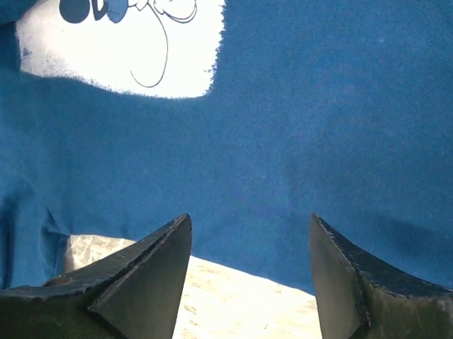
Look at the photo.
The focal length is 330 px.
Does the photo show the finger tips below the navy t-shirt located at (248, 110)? Yes.
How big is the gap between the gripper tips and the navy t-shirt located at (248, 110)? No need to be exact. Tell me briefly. The fingertips are 91mm from the navy t-shirt.
